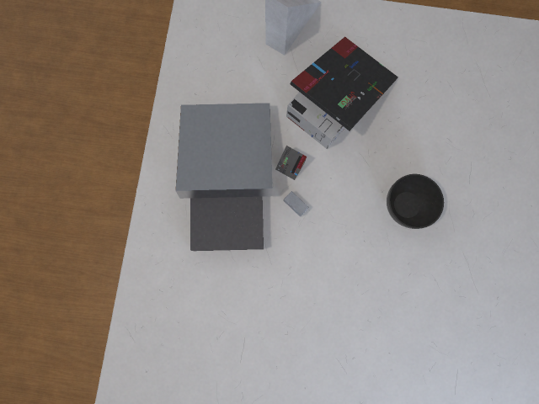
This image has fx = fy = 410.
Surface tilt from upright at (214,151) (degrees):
78
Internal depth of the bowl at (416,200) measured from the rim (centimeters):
4.9
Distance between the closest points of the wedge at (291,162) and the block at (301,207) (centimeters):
2.7
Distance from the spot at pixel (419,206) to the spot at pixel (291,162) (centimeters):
26.7
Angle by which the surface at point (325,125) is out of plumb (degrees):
90
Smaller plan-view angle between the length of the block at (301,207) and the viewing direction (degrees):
47
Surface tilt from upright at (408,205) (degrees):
90
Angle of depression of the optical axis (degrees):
81
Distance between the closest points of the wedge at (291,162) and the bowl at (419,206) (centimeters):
16.7
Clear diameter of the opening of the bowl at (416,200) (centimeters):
9.7
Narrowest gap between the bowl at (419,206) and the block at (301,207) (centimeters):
14.6
